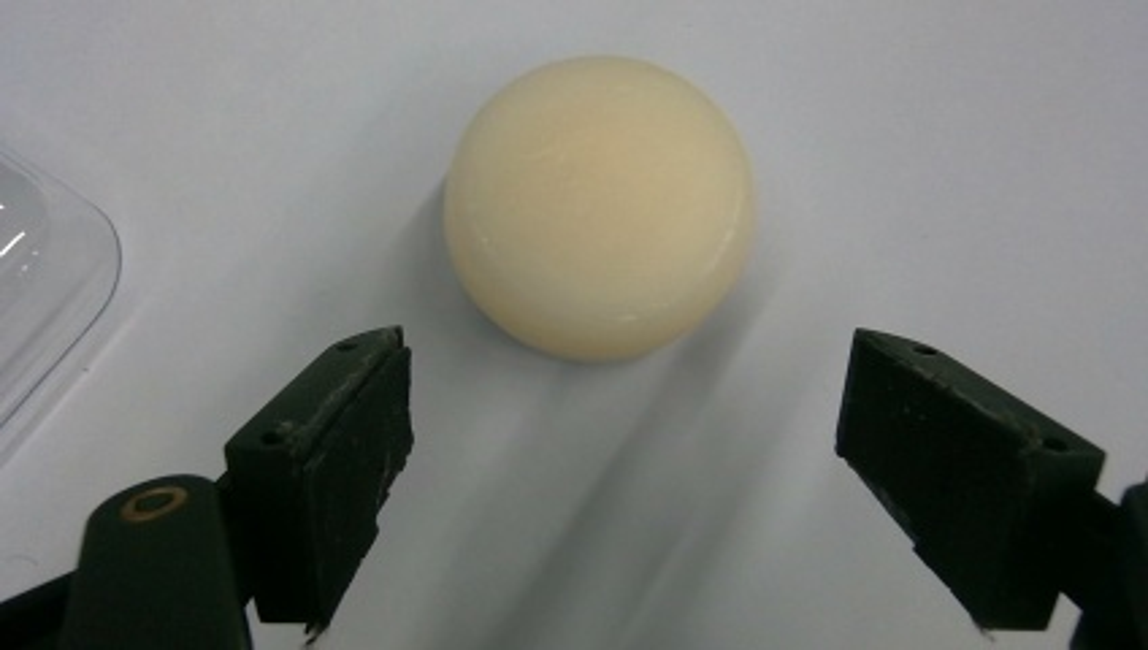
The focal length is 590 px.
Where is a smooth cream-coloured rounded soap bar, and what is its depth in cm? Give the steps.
Pixel: (599, 215)
Endpoints: (445, 208), (754, 208)
Apparent size = 754 - 445 = 309 px
Real size: about 6.6 cm
Distance from the camera = focal length * real size / apparent size = 590 * 6.6 / 309 = 12.6 cm
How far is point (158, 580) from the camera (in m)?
0.052
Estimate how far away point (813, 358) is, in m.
0.150
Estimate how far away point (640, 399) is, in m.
0.148
